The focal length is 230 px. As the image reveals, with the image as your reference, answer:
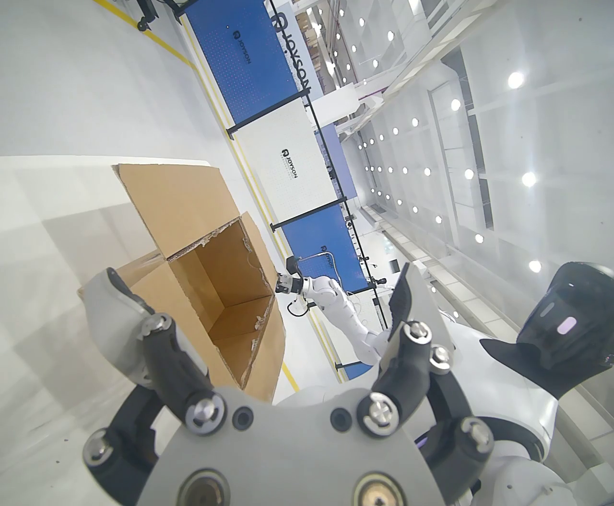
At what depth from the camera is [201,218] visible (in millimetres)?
381

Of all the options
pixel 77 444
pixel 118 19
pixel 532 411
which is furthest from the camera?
pixel 118 19

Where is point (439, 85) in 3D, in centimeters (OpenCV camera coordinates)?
(325.0, -382.1, 484.1)

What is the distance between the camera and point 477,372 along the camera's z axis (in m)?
0.42

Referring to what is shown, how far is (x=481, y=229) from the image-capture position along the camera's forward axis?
512.5 centimetres

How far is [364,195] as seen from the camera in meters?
7.63

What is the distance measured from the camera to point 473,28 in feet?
11.92

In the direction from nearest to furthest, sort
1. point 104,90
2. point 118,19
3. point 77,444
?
point 77,444 → point 104,90 → point 118,19

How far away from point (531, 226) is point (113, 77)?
6.26m

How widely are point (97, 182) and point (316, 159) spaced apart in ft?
9.54

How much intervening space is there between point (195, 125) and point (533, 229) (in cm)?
581.2

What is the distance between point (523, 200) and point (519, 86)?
196.6 centimetres

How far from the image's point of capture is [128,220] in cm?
44.0

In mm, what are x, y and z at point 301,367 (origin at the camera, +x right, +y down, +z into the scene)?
(89, 1317, 2717)

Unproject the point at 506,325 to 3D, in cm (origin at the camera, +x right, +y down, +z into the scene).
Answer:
(458.5, 147.0, 468.2)

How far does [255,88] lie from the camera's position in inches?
109.90

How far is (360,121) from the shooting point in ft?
22.33

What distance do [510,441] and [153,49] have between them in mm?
3147

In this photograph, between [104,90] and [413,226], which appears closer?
[104,90]

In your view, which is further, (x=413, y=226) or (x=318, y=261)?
(x=413, y=226)

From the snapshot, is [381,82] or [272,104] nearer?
[272,104]

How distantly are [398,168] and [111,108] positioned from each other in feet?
24.75

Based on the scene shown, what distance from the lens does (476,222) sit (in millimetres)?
5177
